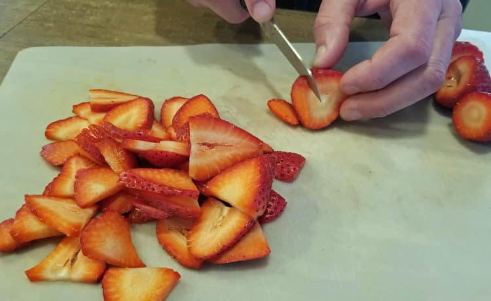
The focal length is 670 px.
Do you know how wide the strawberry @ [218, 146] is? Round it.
3 cm.
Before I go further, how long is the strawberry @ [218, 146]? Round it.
4 cm.
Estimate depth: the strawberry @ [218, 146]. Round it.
37 cm.
